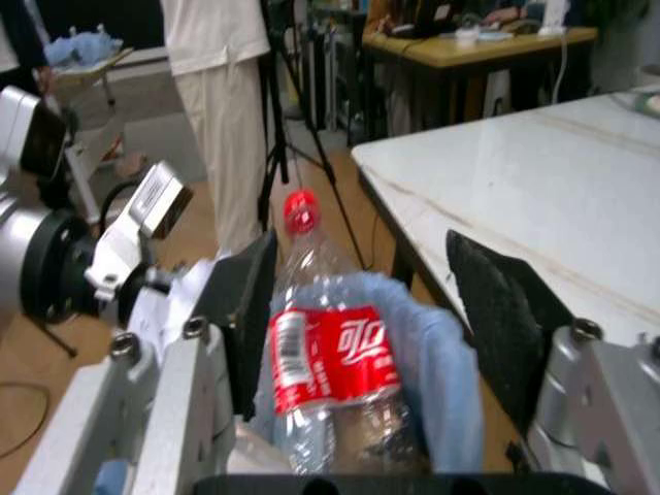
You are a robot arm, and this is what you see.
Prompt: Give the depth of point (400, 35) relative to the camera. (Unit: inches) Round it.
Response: 74

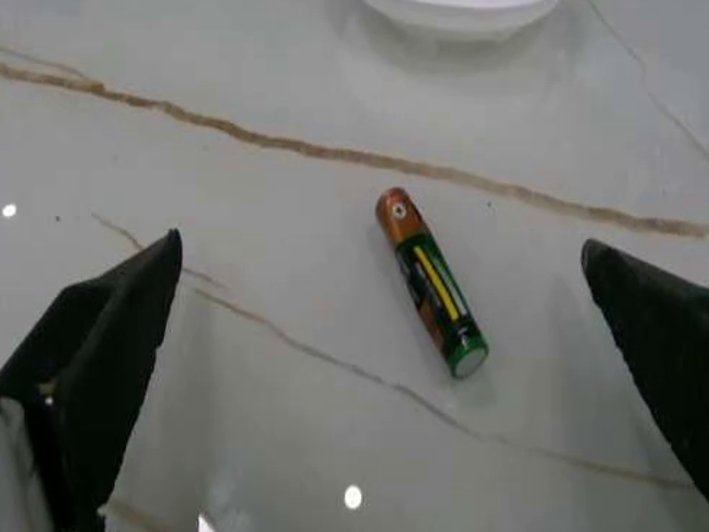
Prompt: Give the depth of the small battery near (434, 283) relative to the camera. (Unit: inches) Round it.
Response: 5

